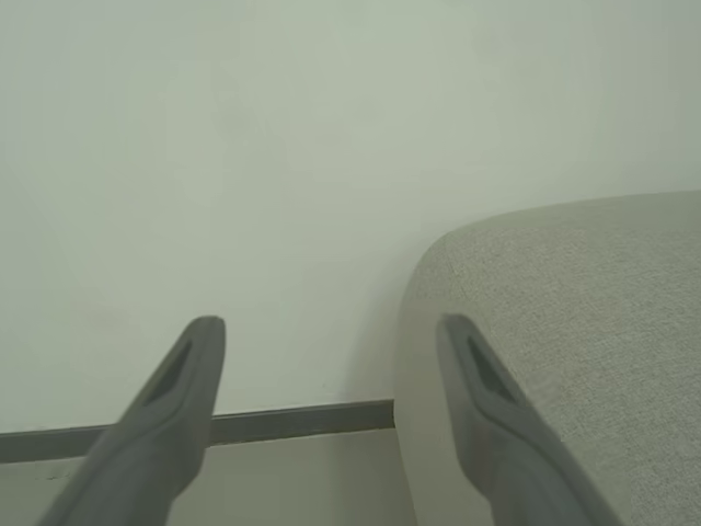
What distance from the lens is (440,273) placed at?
0.443m

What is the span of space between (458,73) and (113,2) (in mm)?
302

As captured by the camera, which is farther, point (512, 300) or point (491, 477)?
point (512, 300)

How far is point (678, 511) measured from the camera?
20.5 cm

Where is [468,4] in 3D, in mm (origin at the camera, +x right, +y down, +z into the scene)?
(101, -219, 476)

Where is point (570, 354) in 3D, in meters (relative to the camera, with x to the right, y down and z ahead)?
(0.125, 0.052, 0.299)

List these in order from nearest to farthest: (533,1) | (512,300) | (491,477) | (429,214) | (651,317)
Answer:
(491,477), (651,317), (512,300), (533,1), (429,214)

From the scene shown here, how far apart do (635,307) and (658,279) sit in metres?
0.034

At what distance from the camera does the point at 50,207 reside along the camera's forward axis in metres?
0.542

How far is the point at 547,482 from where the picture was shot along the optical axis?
6.7 centimetres

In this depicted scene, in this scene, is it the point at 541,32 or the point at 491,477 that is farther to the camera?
the point at 541,32

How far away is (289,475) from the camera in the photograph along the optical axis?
64.5cm

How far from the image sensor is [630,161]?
1.785ft

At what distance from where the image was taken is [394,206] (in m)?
0.558

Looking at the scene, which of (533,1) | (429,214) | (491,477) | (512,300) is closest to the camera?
(491,477)

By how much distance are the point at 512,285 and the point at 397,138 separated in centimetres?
21.4

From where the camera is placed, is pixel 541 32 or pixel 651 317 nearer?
pixel 651 317

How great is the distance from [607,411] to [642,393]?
1.9cm

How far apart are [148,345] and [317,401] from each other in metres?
0.217

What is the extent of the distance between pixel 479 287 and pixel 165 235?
0.336 meters

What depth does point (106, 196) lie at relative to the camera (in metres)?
0.541

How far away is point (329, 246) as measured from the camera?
0.577m

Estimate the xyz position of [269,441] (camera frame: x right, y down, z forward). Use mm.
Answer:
(-107, 237, 696)
